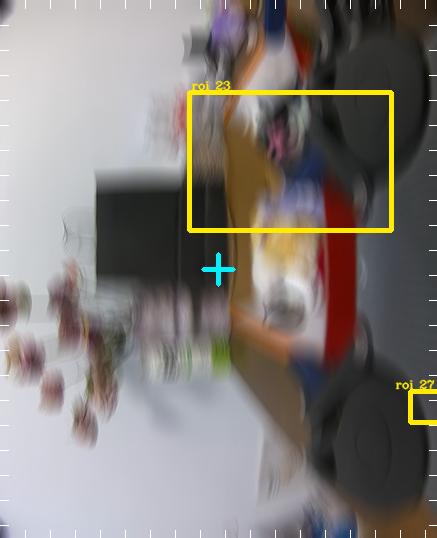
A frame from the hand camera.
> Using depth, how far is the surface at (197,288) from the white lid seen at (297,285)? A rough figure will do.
approximately 43 centimetres
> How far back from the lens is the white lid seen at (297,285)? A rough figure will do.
approximately 23 centimetres
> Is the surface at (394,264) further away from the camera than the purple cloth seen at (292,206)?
no
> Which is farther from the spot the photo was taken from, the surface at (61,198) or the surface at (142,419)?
the surface at (142,419)
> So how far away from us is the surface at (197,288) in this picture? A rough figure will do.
approximately 64 centimetres
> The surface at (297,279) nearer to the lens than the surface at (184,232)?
yes
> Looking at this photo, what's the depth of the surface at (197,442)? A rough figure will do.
approximately 71 centimetres
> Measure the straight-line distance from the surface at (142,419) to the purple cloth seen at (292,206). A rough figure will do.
approximately 76 centimetres
